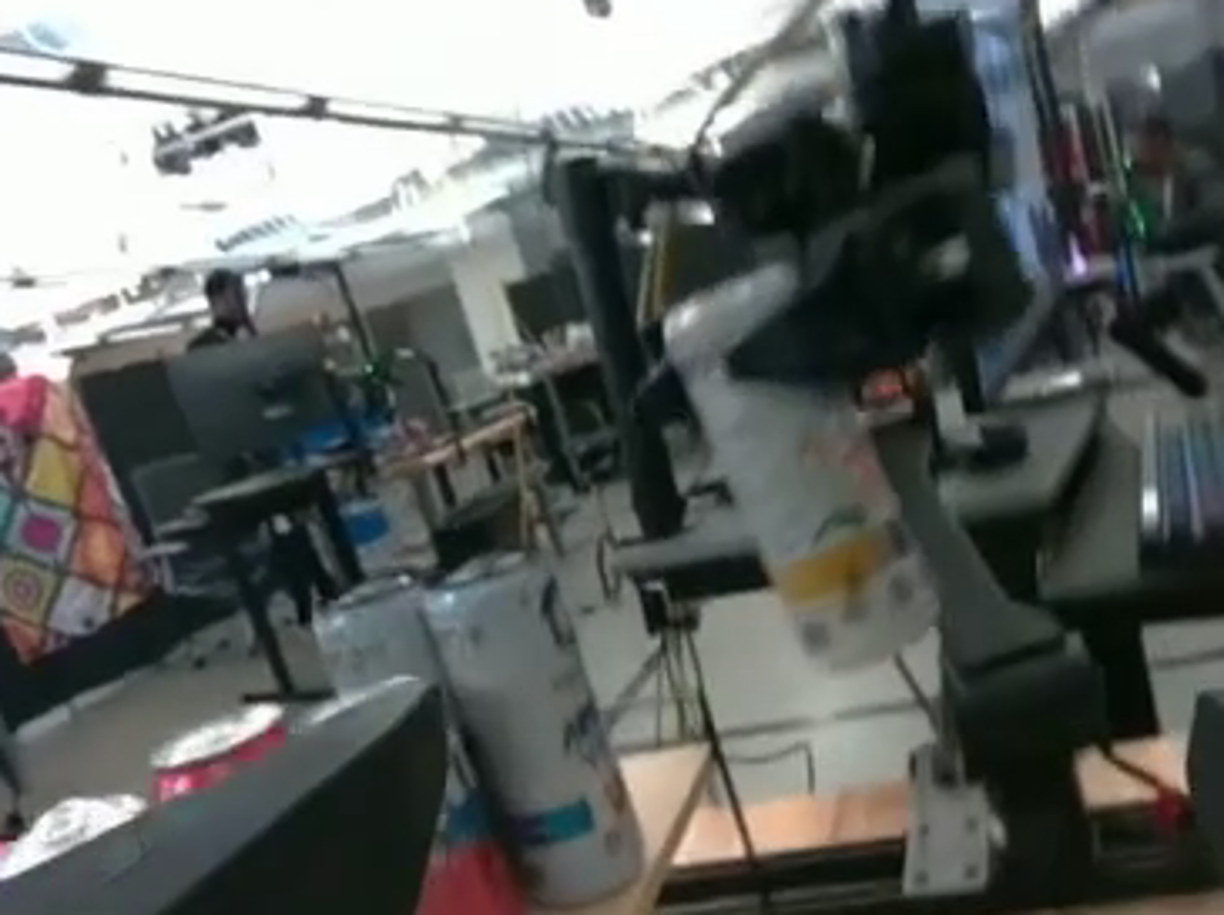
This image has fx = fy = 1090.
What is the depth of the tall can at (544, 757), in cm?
47.6
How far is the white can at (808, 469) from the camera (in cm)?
41.1
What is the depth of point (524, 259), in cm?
519.3
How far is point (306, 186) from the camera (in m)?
5.011
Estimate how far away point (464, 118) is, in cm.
490.5
